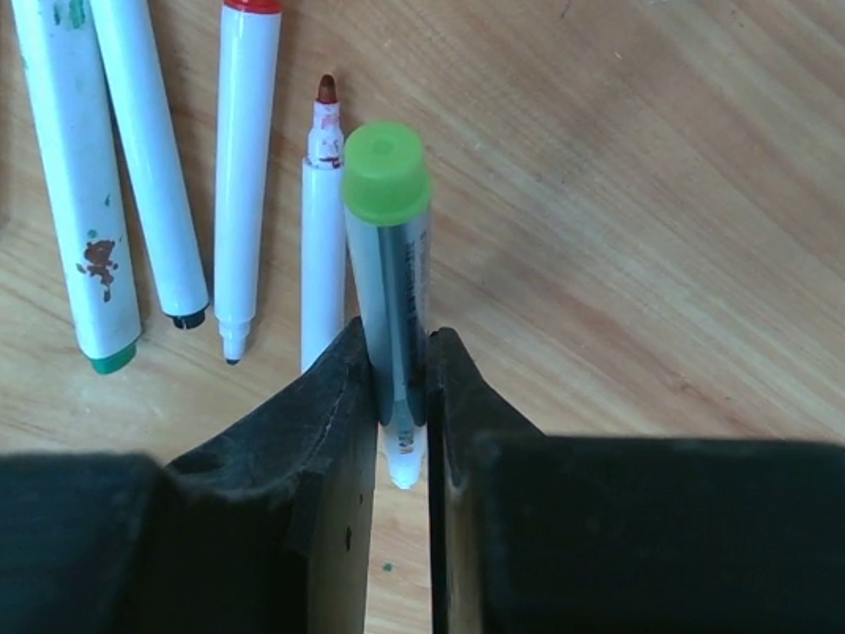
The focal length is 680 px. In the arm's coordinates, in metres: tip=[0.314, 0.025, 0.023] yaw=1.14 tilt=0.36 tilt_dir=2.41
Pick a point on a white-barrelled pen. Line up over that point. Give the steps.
White-barrelled pen: at (119, 2)
Spot straight below the gripper: (399, 309)
Offset right in the image ≈ -0.045 m
Offset up in the image ≈ 0.072 m
Image right, in the arm's axes = (cos(yaw), sin(yaw)) = (cos(1.14), sin(1.14)) = (0.418, 0.909)
Image up, in the arm's axes = (-sin(yaw), cos(yaw)) = (-0.909, 0.418)
Move = offset right × image right + offset up × image up = -0.045 × (0.418, 0.909) + 0.072 × (-0.909, 0.418) = (-0.084, -0.011) m
New position = tip + move = (0.314, 0.025) + (-0.084, -0.011) = (0.230, 0.014) m
Length of the move = √((-0.084)² + (-0.011)²) = 0.085 m
Lined up before the move (within 0.02 m)? 0.085 ≥ 0.02, so no
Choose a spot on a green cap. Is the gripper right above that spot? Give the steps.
Green cap: at (388, 183)
Spot straight below the gripper: (399, 309)
Offset right in the image ≈ -0.004 m
Offset up in the image ≈ 0.056 m
Image right, in the arm's axes = (cos(yaw), sin(yaw)) = (cos(1.14), sin(1.14)) = (0.418, 0.909)
Image up, in the arm's axes = (-sin(yaw), cos(yaw)) = (-0.909, 0.418)
Move = offset right × image right + offset up × image up = -0.004 × (0.418, 0.909) + 0.056 × (-0.909, 0.418) = (-0.053, 0.020) m
New position = tip + move = (0.314, 0.025) + (-0.053, 0.020) = (0.261, 0.045) m
Length of the move = √((-0.053)² + 0.020²) = 0.057 m
Lined up (within 0.02 m)? 0.057 ≥ 0.02, so no
